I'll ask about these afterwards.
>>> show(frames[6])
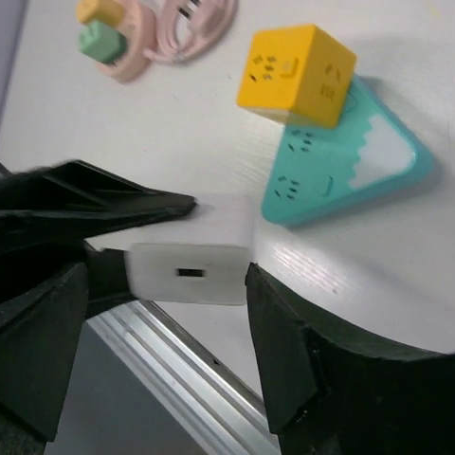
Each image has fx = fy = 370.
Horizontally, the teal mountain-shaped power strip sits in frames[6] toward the right.
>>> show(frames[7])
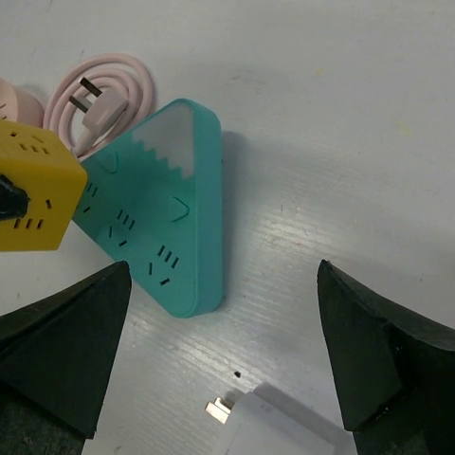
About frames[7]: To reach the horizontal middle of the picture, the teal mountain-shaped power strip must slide right.
